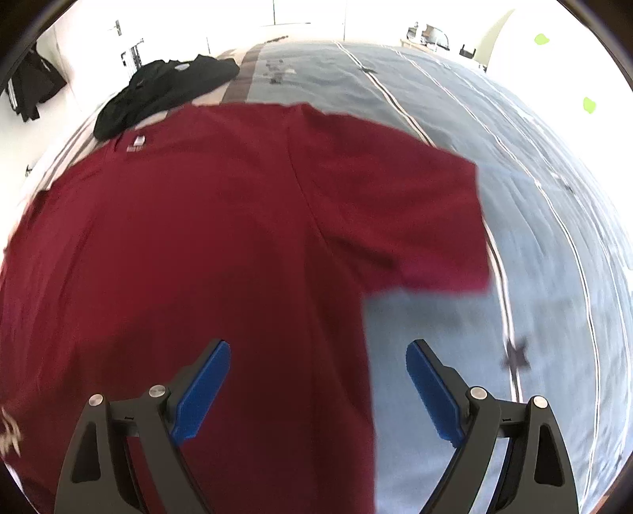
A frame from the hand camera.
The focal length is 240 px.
Q1. Measure the straight-line distance from the spot at (195, 288) to the spot at (330, 213).
A: 9 in
B: 19 in
C: 39 in
D: 4 in
A1. D

Q2. Measure the straight-line distance from the spot at (318, 314) to the spot at (173, 399).
A: 2 in
B: 4 in
A2. B

Q3. Measure the straight-line distance from the spot at (396, 317) to the spot at (290, 355).
A: 3 in
B: 1 in
C: 4 in
D: 2 in
A3. A

Q4. What depth would a depth sensor at the camera report for the spot at (318, 314)?
A: 6 in
B: 4 in
A4. A

Q5. depth from camera for the spot at (195, 288)
A: 10 in
B: 18 in
C: 6 in
A5. C

